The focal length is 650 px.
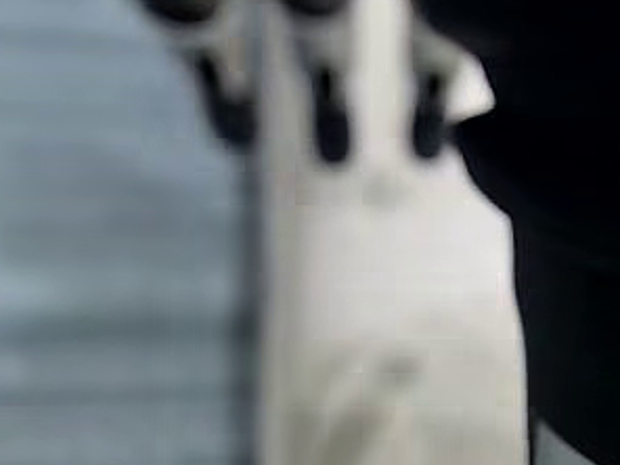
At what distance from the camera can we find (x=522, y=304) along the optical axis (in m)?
0.100

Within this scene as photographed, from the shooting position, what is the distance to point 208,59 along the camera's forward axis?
18.8cm

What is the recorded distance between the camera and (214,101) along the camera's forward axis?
203 mm

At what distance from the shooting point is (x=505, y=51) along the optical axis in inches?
3.15
